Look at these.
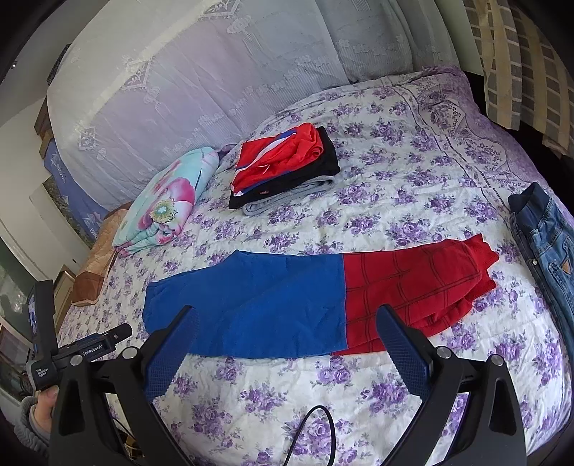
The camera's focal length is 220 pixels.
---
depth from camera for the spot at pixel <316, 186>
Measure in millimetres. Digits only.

510

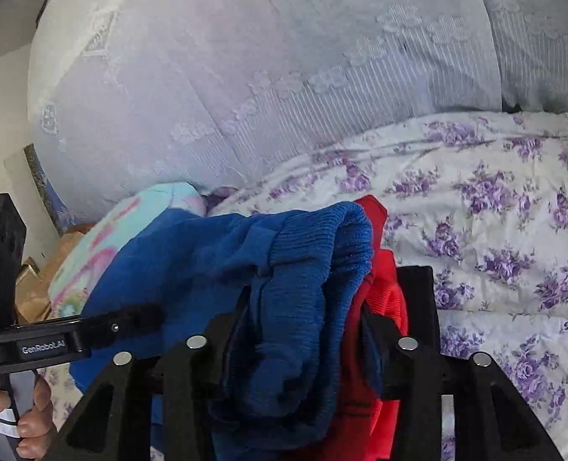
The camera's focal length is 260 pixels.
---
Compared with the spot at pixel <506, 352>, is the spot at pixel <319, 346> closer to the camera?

yes

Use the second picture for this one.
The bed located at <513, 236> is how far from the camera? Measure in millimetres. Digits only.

171

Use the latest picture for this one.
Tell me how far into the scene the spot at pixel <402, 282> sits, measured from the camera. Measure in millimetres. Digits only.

170

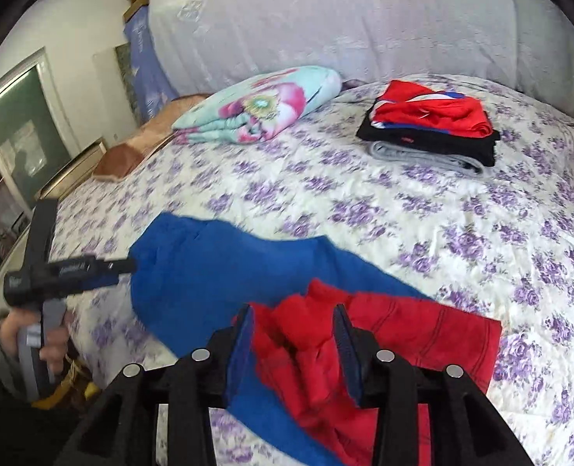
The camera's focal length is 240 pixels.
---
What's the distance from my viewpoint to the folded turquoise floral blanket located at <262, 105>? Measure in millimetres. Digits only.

502

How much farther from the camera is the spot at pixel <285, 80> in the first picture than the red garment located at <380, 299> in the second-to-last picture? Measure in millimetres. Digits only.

454

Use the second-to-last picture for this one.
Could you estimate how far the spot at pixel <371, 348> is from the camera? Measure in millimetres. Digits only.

81

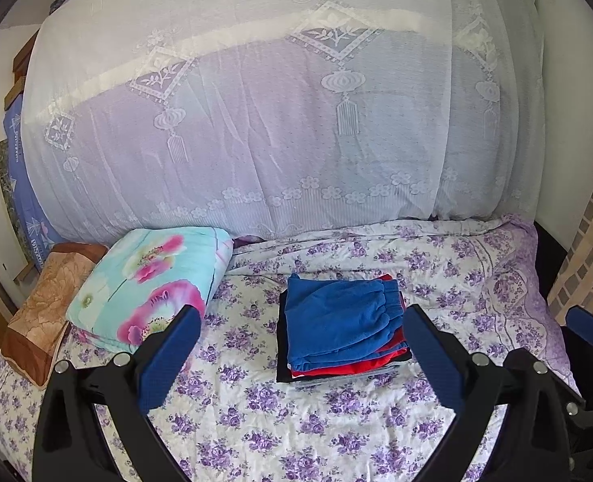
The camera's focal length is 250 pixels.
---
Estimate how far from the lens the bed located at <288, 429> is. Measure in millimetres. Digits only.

362

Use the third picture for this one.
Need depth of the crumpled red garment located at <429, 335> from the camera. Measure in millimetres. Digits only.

157

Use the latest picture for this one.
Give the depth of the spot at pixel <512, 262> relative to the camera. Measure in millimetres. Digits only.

513

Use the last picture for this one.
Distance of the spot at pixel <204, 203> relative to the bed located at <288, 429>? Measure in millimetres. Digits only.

604

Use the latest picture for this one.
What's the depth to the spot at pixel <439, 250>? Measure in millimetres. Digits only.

584

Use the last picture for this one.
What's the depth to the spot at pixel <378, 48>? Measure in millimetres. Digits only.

411

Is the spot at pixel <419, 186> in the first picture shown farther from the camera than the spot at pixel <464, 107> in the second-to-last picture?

yes

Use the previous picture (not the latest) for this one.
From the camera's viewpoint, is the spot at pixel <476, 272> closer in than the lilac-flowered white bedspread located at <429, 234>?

yes

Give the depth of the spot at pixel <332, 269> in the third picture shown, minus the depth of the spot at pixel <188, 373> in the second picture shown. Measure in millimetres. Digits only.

180

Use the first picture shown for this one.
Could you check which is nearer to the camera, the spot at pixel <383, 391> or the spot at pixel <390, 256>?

spot at pixel <383, 391>

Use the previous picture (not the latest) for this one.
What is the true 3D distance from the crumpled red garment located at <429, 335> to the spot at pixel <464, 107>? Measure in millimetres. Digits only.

382

